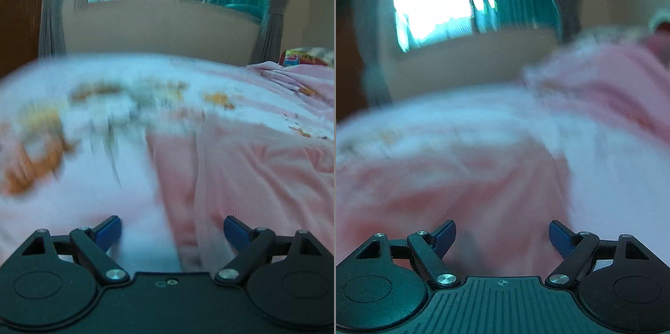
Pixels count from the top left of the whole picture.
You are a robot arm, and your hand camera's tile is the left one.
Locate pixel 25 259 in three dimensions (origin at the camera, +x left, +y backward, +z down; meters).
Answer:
(0.058, -0.056, 0.037)

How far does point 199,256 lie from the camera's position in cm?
12.9

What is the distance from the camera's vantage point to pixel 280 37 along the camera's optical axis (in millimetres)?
1164

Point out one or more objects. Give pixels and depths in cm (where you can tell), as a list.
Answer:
- pink ribbed garment (268, 174): 19.8 cm
- brown wooden panel (11, 33)

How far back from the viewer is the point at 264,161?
21.9 cm

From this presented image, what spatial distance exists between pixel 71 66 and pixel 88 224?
73.0 centimetres

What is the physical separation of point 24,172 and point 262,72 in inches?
38.49

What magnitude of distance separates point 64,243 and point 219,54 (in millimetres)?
1723

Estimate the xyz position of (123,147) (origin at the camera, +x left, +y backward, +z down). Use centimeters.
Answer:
(5.2, -22.1, -2.3)

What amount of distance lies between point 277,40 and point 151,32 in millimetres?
1069

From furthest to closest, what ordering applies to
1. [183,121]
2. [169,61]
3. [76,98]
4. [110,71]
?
[169,61]
[110,71]
[76,98]
[183,121]

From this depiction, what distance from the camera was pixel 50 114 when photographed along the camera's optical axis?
0.937 ft

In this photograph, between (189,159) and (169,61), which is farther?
(169,61)

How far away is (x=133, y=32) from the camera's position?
1267mm

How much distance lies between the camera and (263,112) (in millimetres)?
367

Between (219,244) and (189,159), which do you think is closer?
(219,244)

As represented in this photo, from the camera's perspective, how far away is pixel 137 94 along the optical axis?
36.4cm

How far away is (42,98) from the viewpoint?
349 mm
